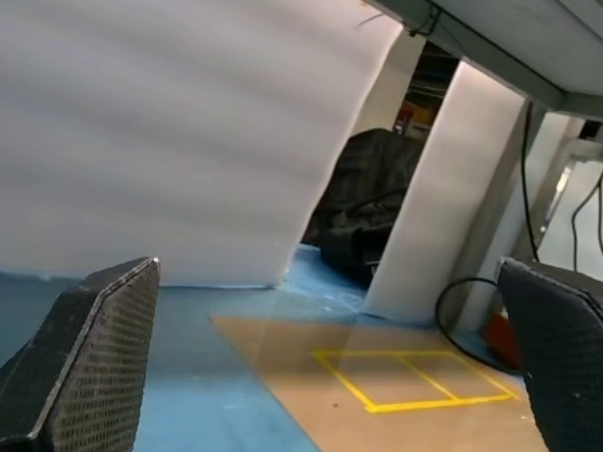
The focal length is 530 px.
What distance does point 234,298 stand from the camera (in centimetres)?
72.9

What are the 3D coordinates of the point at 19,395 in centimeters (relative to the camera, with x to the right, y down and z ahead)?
(-3.3, 2.0, 5.9)

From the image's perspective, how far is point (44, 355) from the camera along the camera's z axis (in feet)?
0.21

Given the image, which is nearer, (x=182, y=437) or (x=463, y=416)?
(x=182, y=437)

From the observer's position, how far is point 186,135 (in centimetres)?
60.3

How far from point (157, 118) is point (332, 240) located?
523 mm

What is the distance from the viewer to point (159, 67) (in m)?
0.55

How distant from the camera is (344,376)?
61.5cm

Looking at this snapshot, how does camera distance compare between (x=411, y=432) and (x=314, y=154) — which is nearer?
(x=411, y=432)

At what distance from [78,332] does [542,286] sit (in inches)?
2.89

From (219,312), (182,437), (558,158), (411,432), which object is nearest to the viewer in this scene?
(182,437)

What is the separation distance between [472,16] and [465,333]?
0.55m

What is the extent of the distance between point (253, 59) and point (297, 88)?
0.258 ft

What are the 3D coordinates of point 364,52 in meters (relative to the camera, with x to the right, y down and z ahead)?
(0.084, -0.232, 0.702)

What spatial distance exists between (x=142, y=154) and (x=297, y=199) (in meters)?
0.25

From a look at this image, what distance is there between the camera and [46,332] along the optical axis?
0.224 ft

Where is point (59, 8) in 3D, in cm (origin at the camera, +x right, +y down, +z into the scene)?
(-22.6, -20.3, 46.7)

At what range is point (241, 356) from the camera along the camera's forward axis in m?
0.57

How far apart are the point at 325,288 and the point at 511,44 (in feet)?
1.59

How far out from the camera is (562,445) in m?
0.08

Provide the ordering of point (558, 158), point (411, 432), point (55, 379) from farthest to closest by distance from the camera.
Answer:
point (558, 158)
point (411, 432)
point (55, 379)

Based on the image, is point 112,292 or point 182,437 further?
point 182,437

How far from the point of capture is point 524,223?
93.5 cm
